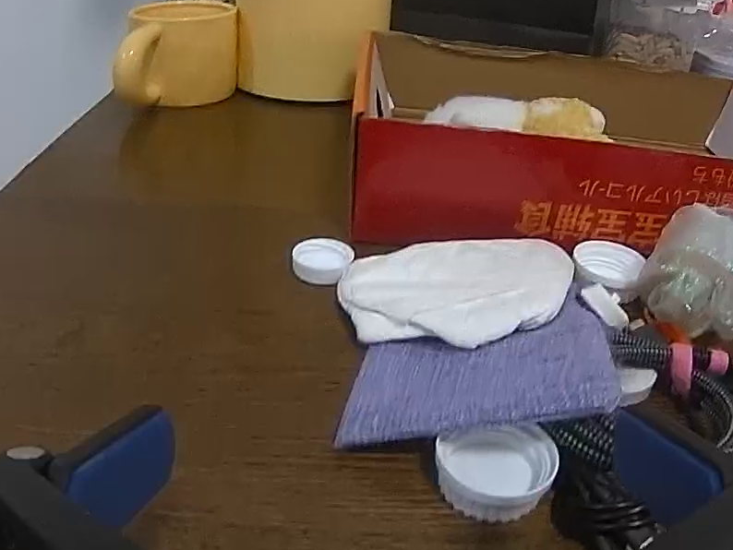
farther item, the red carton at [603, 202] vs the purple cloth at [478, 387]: red carton
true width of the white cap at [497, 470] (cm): 4.0
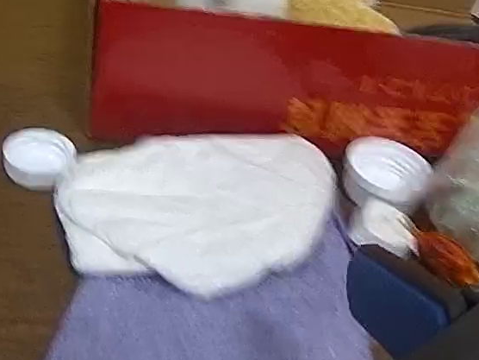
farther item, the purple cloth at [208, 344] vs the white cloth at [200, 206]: white cloth
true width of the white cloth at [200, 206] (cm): 10.3
